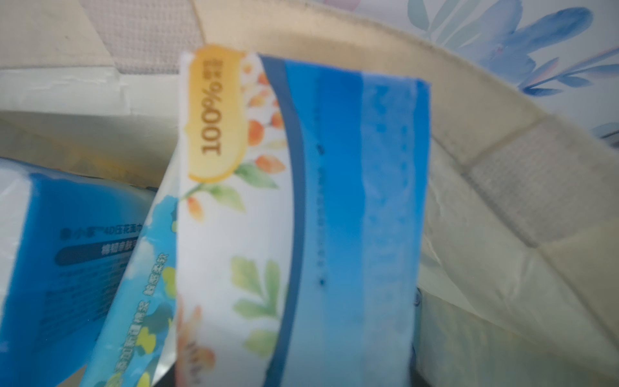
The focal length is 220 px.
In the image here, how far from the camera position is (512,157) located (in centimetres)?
8.0

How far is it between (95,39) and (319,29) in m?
0.089

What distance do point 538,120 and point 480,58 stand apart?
0.247m

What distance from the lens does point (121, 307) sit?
0.336 feet

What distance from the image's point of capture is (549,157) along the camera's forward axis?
0.244ft

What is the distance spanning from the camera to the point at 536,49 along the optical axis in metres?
0.229

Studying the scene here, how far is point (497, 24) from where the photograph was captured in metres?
0.213

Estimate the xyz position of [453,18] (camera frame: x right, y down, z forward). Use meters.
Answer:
(0.156, -0.162, 0.214)

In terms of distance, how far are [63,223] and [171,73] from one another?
72 mm

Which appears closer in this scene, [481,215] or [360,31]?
[360,31]

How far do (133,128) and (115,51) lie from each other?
0.039m

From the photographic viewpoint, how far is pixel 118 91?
0.329 feet

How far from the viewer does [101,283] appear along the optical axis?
10.5 centimetres

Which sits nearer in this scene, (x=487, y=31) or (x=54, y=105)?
(x=54, y=105)

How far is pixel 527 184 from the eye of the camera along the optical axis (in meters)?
0.081

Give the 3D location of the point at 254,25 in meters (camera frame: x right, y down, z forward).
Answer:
(-0.015, -0.058, 0.080)

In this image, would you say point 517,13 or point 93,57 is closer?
point 93,57
